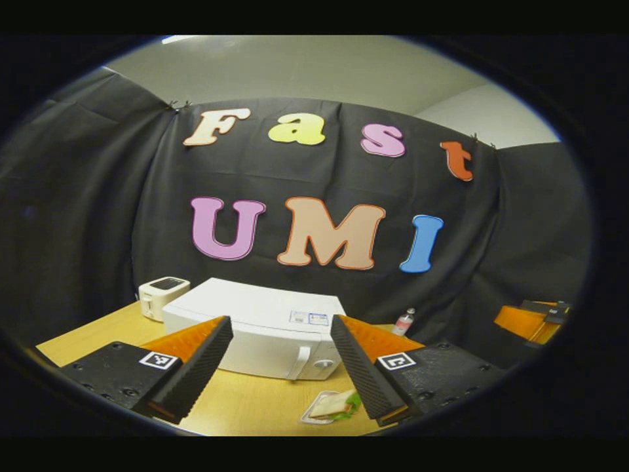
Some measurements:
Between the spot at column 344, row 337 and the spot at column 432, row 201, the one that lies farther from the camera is the spot at column 432, row 201.
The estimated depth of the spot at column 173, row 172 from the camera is 725 mm.
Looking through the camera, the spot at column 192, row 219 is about 729 mm away.
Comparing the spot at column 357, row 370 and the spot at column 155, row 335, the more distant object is the spot at column 155, row 335.
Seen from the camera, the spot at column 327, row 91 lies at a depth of 1256 mm.
